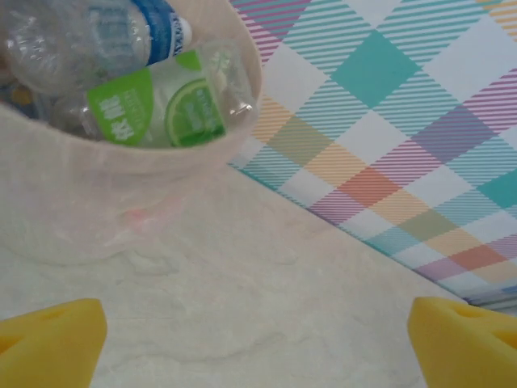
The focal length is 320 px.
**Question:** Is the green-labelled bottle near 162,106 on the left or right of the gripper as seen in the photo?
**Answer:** left

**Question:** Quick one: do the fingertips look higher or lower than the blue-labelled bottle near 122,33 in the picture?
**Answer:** lower

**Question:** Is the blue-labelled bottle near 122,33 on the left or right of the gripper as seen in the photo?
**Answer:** left

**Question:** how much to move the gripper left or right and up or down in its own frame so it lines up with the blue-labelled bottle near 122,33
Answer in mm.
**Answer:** left: 93 mm, up: 77 mm

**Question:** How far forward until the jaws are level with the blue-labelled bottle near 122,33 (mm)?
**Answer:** approx. 182 mm

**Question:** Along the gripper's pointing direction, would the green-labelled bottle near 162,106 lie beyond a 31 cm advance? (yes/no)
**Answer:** no

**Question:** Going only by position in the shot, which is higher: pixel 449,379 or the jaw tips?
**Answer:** the jaw tips

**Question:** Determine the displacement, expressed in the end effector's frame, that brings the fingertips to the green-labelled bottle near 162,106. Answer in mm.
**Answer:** left: 56 mm, up: 36 mm, forward: 129 mm

